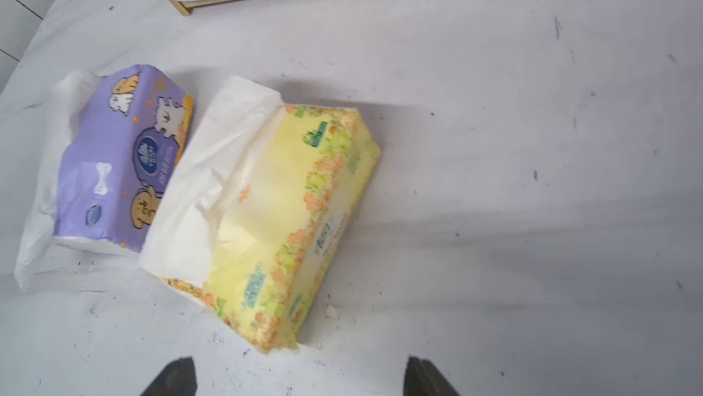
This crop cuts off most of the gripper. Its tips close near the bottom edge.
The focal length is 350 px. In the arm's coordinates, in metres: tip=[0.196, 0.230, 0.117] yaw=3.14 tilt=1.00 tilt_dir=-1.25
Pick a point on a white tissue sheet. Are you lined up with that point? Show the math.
White tissue sheet: at (234, 130)
Where the gripper would land if lowered straight down: (393, 373)
Error right in the image: about -0.065 m
Error up in the image: about 0.117 m
Image right, in the arm's axes = (cos(yaw), sin(yaw)) = (cos(3.14), sin(3.14)) = (-1.000, 0.002)
Image up, in the arm's axes = (-sin(yaw), cos(yaw)) = (-0.002, -1.000)
Move = error right * image right + error up * image up = -0.065 * (-1.000, 0.002) + 0.117 * (-0.002, -1.000) = (0.065, -0.117) m
Goal = tip + move = (0.196, 0.230) + (0.065, -0.117) = (0.261, 0.113) m
Length of the move = sqrt(0.065^2 + (-0.117)^2) = 0.134 m
Lined up (within 0.02 m)? 0.134 >= 0.02, so no
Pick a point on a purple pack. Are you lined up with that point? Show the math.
Purple pack: at (123, 151)
Where the gripper would land if lowered straight down: (393, 373)
Error right in the image: about -0.164 m
Error up in the image: about 0.129 m
Image right, in the arm's axes = (cos(yaw), sin(yaw)) = (cos(3.14), sin(3.14)) = (-1.000, 0.002)
Image up, in the arm's axes = (-sin(yaw), cos(yaw)) = (-0.002, -1.000)
Move = error right * image right + error up * image up = -0.164 * (-1.000, 0.002) + 0.129 * (-0.002, -1.000) = (0.164, -0.129) m
Goal = tip + move = (0.196, 0.230) + (0.164, -0.129) = (0.360, 0.101) m
Length of the move = sqrt(0.164^2 + (-0.129)^2) = 0.209 m
Lined up (within 0.02 m)? 0.209 >= 0.02, so no
